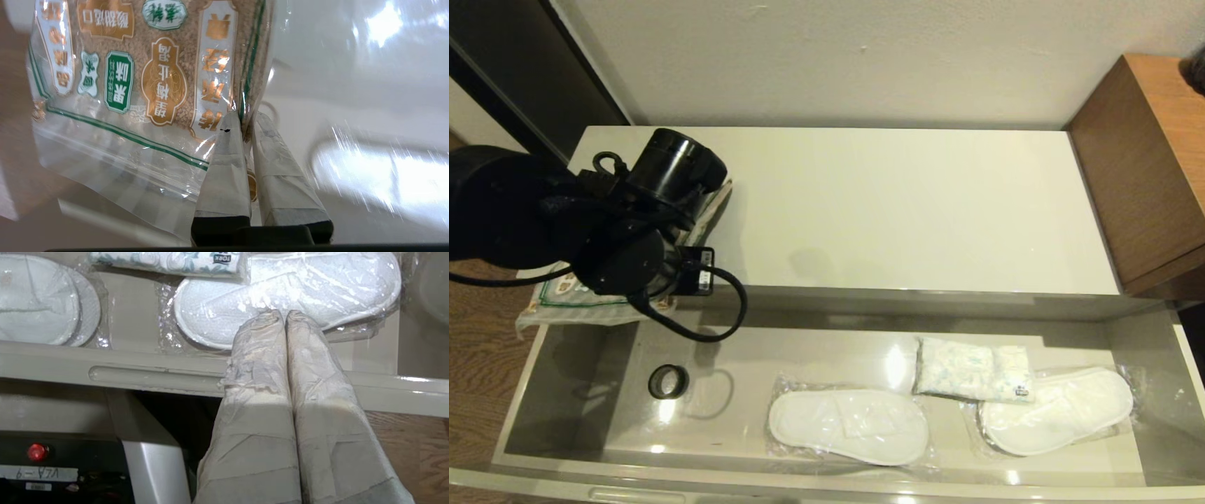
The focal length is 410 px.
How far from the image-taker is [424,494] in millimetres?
851

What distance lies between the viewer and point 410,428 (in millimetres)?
863

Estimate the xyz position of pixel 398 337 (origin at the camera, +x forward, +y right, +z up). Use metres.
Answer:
(0.496, 0.218, 0.050)

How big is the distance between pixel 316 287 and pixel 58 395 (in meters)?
0.44

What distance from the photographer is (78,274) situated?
0.49 metres

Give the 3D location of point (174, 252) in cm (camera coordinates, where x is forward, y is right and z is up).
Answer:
(48.4, -5.9, 15.0)

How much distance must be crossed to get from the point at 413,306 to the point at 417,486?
543 millimetres

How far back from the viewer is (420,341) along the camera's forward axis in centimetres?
43.1

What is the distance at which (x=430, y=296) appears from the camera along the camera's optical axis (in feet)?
1.34

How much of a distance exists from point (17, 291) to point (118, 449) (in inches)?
11.10

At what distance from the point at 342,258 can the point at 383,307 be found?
7.7 cm

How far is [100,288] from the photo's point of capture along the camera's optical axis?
0.53m

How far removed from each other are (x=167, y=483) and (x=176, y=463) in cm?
3.1

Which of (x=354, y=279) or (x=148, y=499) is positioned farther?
(x=148, y=499)

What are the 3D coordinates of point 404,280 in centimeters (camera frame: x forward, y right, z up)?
(48.8, 22.4, 12.1)

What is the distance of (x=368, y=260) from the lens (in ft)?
1.53

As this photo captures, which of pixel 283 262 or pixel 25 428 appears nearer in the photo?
pixel 283 262

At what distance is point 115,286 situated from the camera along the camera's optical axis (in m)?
0.54

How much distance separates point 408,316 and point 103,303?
1.241 feet

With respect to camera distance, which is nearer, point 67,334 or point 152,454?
point 67,334

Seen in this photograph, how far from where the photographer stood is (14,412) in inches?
26.41
